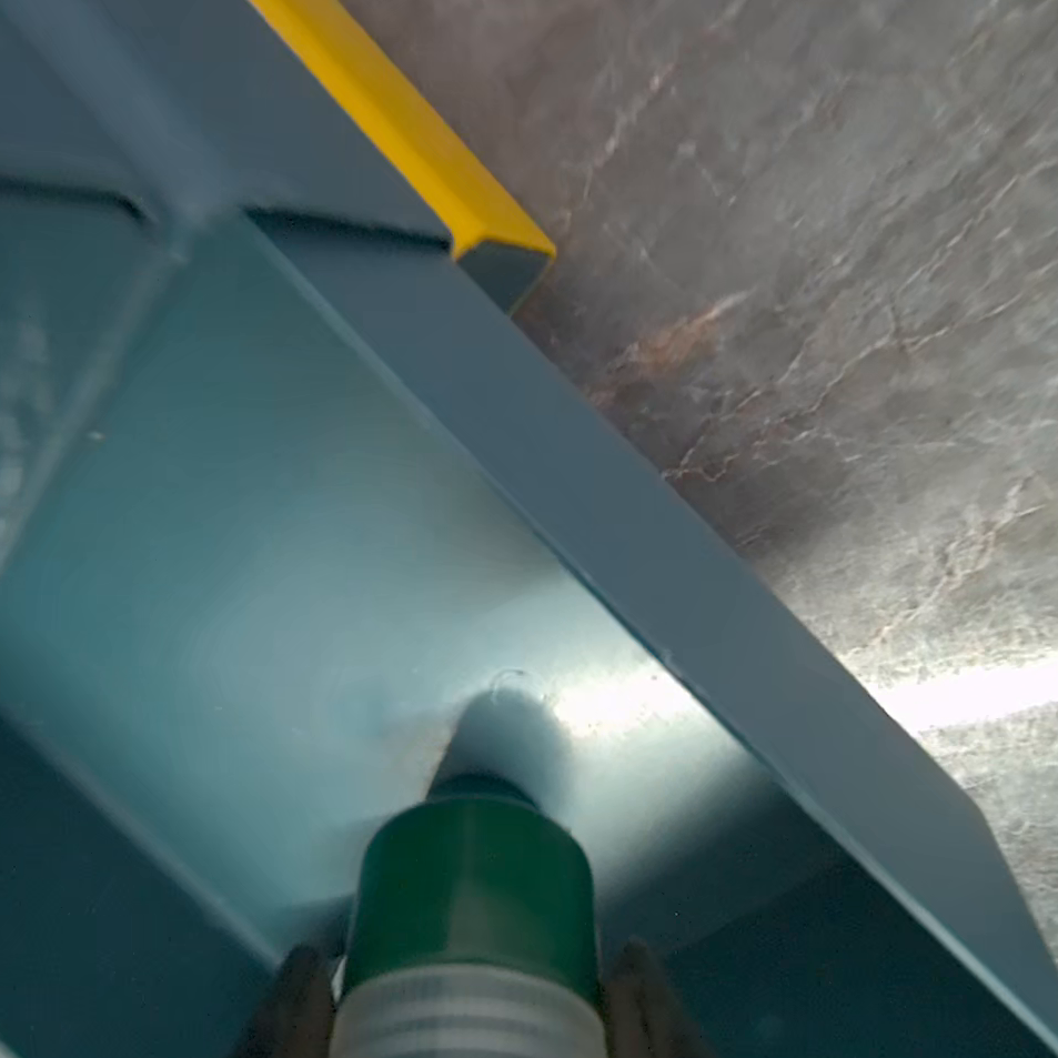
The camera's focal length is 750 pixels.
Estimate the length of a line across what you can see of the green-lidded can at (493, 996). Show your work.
Actual size: about 2.7 cm
Edge pixels: (339, 1007), (596, 990)
Apparent size = sqrt((596 - 339)^2 + (1007 - 990)^2) = 258 px
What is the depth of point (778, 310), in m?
0.191
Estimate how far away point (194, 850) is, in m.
0.210
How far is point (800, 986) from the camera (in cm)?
14.2
